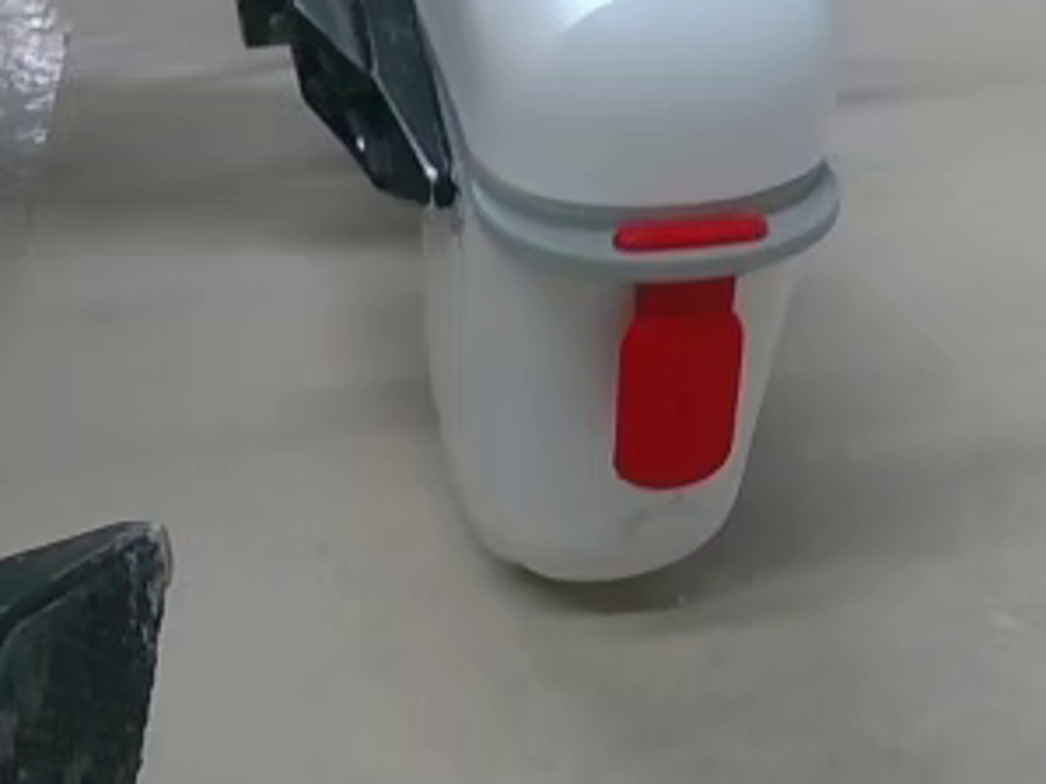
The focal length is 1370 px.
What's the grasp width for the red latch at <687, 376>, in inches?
0.6 inches

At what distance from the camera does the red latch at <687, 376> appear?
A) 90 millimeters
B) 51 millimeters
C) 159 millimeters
C

